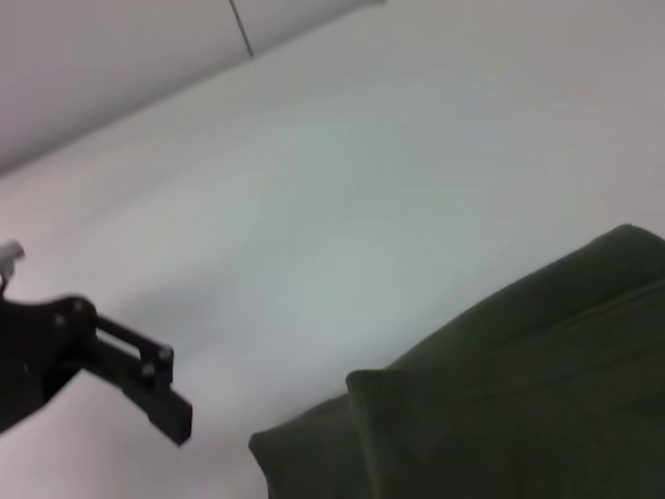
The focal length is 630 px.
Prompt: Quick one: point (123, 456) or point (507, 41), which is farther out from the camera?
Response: point (507, 41)

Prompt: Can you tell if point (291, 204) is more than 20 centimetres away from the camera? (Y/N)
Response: Y

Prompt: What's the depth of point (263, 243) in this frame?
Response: approx. 46.4 centimetres

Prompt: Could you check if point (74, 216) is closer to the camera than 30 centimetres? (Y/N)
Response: N

